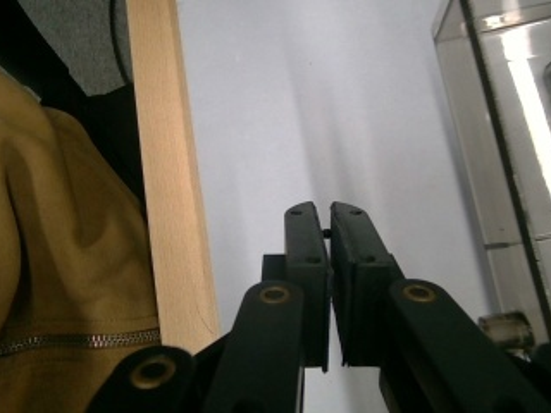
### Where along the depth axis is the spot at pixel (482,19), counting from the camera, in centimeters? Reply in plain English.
From where the picture was taken, the spot at pixel (482,19) is about 19.4cm away.

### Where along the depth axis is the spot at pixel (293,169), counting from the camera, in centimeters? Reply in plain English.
From where the picture was taken, the spot at pixel (293,169) is about 19.5cm away.

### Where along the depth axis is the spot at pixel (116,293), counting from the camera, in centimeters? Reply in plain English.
From where the picture was taken, the spot at pixel (116,293) is about 21.2cm away.

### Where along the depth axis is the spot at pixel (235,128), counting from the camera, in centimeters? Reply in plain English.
From where the picture was taken, the spot at pixel (235,128) is about 20.2cm away.

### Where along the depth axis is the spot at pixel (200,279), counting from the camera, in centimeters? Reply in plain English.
From where the picture was taken, the spot at pixel (200,279) is about 21.0cm away.

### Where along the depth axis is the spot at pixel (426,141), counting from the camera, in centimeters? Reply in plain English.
From where the picture was taken, the spot at pixel (426,141) is about 19.0cm away.

